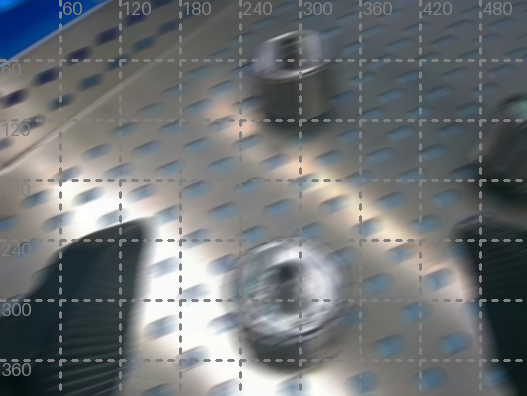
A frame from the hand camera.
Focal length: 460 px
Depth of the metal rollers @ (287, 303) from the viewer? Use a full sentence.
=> The z-distance from the camera to the metal rollers @ (287, 303) is 14.7 centimetres.
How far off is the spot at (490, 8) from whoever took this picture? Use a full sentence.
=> The distance from the camera to the spot at (490, 8) is 26.1 centimetres.
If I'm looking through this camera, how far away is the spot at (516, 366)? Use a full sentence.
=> From the lens, the spot at (516, 366) is about 8.1 centimetres away.
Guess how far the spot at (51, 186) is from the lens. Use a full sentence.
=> The spot at (51, 186) is at a depth of 20.1 centimetres.
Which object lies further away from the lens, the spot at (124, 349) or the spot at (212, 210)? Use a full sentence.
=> Of the spot at (124, 349) and the spot at (212, 210), the more distant from the viewpoint is the spot at (212, 210).
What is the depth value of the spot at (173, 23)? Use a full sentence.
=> The z-distance from the camera to the spot at (173, 23) is 23.3 centimetres.
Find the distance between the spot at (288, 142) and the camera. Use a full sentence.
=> The distance between the camera and the spot at (288, 142) comes out to 21.4 centimetres.
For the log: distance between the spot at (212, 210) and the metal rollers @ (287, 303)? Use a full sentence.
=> The real-world distance between the spot at (212, 210) and the metal rollers @ (287, 303) is approximately 6.5 centimetres.
